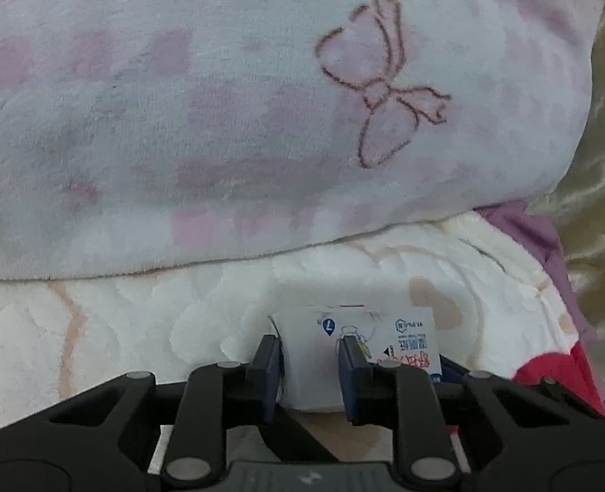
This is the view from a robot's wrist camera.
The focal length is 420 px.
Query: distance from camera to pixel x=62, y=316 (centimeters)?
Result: roughly 13.6 centimeters
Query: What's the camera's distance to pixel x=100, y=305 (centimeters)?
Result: roughly 14.5 centimeters
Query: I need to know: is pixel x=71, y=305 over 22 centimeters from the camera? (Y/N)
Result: N
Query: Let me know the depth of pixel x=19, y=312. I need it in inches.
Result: roughly 5.0 inches
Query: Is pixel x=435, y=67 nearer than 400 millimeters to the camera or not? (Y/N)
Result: Y
